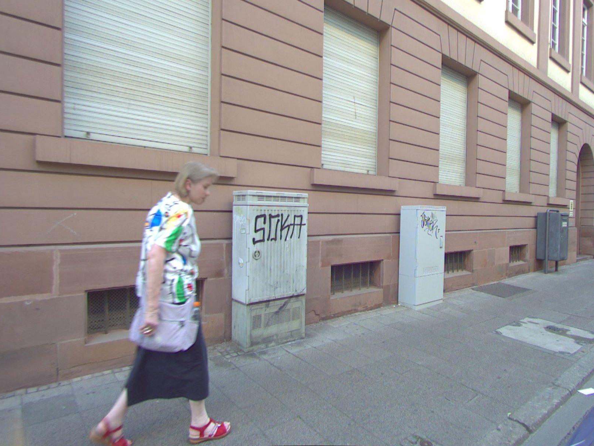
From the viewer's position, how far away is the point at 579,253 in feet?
38.1

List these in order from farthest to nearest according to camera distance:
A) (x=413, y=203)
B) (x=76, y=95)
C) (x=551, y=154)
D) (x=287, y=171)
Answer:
(x=551, y=154), (x=413, y=203), (x=287, y=171), (x=76, y=95)

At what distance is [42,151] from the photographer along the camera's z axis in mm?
2875

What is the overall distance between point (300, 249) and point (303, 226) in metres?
0.53

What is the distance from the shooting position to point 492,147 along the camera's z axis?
24.0ft

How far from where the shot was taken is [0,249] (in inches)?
109

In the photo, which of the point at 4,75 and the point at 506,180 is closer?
the point at 4,75

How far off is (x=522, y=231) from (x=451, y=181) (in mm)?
2798

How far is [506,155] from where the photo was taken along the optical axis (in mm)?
7769

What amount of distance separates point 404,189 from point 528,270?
5048 mm

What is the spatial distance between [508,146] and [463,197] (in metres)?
2.16

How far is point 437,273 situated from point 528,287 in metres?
2.82

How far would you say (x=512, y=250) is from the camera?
8050 mm

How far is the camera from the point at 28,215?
9.42ft

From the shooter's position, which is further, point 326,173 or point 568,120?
point 568,120

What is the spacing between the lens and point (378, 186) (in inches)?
207

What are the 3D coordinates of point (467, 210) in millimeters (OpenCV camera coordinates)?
(3247, -230, 6826)

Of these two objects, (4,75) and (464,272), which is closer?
(4,75)

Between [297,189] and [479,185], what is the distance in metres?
4.39

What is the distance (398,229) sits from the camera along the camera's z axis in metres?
5.59

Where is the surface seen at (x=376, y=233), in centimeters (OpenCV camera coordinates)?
(115, 15, 523)

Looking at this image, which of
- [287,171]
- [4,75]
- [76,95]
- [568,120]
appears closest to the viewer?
[4,75]

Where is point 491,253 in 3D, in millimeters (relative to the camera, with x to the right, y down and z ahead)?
(4000, 604, 7376)
